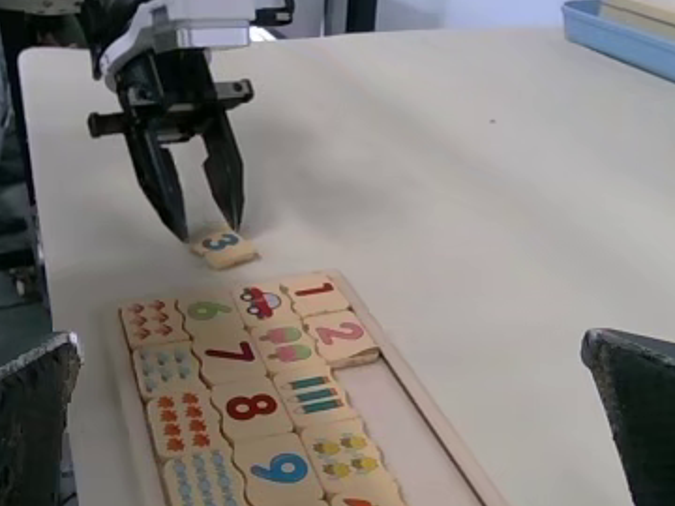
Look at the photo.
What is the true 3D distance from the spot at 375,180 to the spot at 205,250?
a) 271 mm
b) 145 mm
b
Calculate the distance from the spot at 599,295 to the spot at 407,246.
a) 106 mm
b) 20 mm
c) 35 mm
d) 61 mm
a
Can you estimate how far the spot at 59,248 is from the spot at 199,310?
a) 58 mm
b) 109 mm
b
